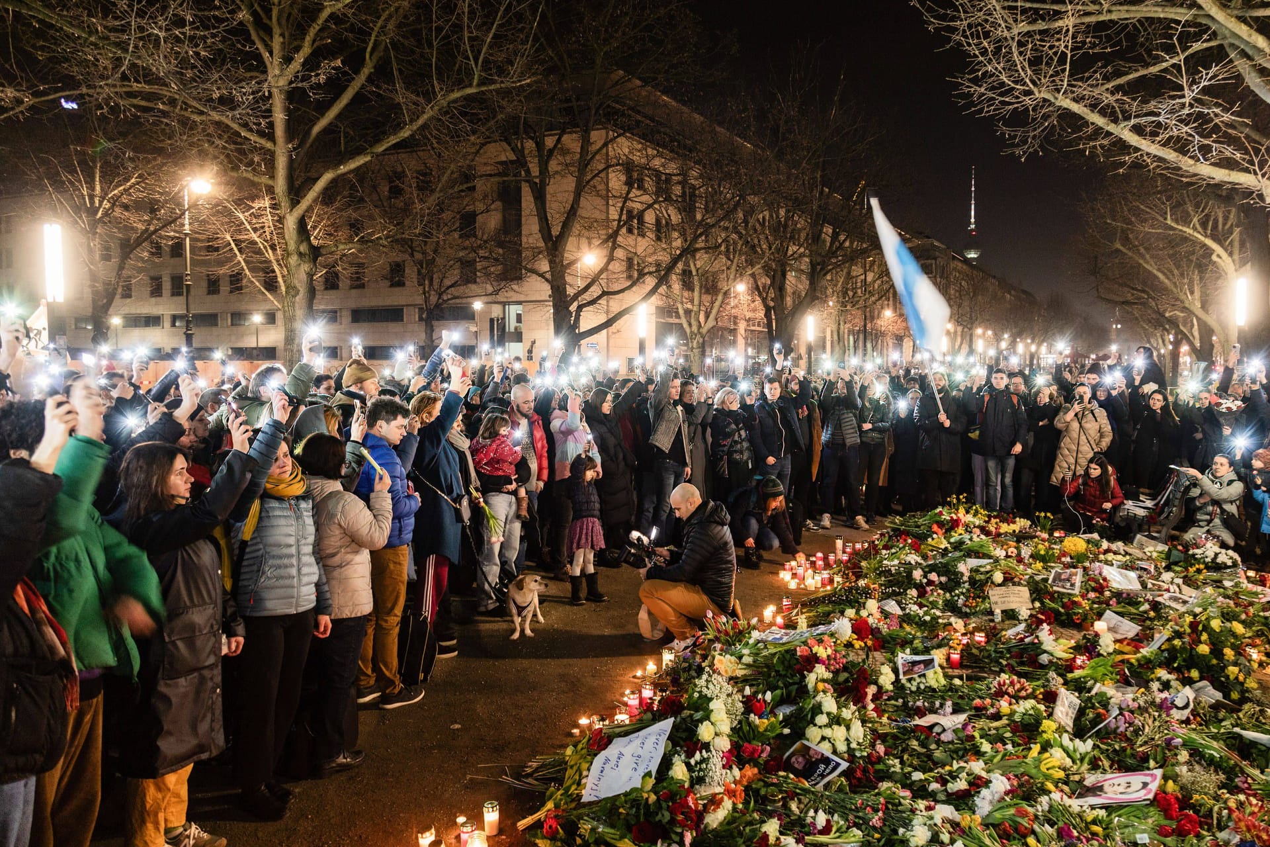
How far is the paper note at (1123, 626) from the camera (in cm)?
625.4
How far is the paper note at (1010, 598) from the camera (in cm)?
671.9
